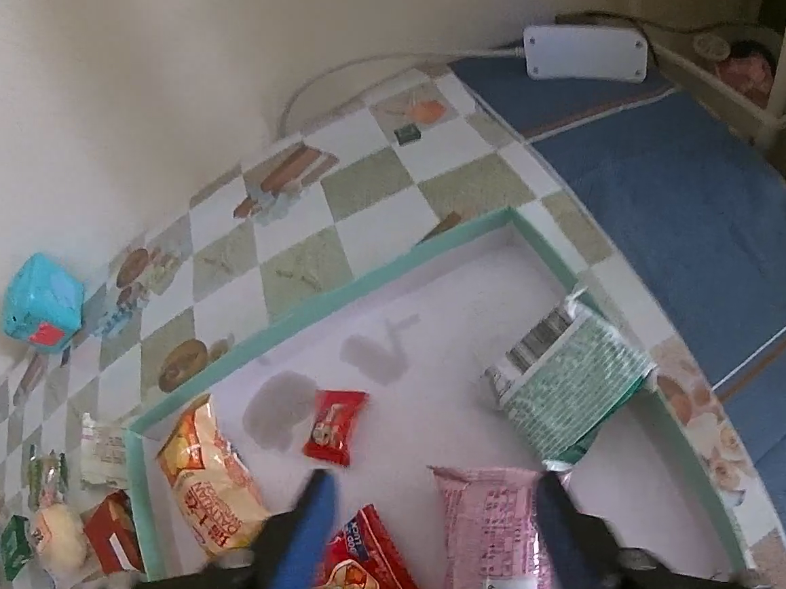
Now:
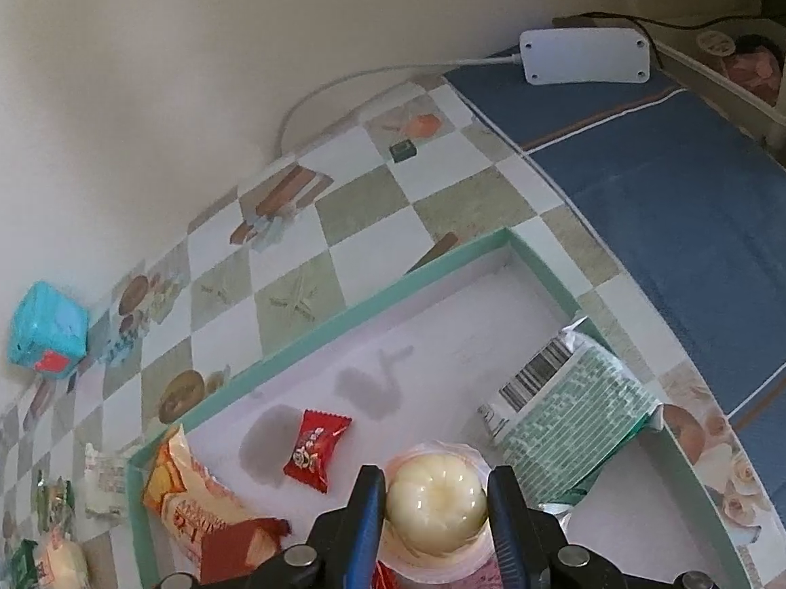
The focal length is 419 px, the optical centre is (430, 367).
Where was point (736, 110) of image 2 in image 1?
[727, 111]
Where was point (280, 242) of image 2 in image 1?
[286, 217]
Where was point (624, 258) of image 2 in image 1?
[618, 242]
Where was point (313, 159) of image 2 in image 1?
[319, 138]
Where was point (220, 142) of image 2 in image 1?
[227, 119]
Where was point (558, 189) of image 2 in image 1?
[557, 176]
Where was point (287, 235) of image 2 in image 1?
[293, 210]
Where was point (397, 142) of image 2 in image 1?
[402, 125]
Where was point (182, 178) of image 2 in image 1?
[187, 153]
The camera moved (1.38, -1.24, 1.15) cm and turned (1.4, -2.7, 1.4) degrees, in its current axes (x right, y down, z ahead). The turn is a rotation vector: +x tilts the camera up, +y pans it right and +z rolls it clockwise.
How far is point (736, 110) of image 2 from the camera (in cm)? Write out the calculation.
Match in image 1: (727, 111)
Lens distortion: too large to triangulate
Depth: about 24.3 cm
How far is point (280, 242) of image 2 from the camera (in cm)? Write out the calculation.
Match in image 1: (286, 217)
Lens distortion: too large to triangulate
Depth: about 30.6 cm
